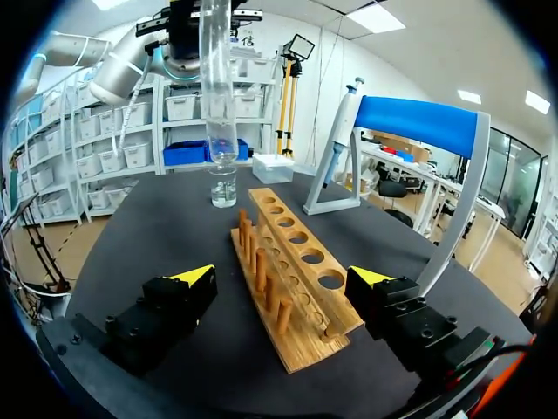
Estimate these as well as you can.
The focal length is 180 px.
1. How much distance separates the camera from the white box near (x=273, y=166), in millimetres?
Roughly 542 millimetres.
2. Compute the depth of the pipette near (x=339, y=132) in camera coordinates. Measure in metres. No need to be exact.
Roughly 0.30 metres.
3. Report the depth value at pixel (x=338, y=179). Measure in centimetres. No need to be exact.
Roughly 300 centimetres.
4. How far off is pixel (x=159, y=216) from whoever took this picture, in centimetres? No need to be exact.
Roughly 34 centimetres.
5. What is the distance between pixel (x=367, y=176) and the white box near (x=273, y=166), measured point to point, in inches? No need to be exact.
Roughly 103 inches.
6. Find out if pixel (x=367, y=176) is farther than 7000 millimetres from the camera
No.
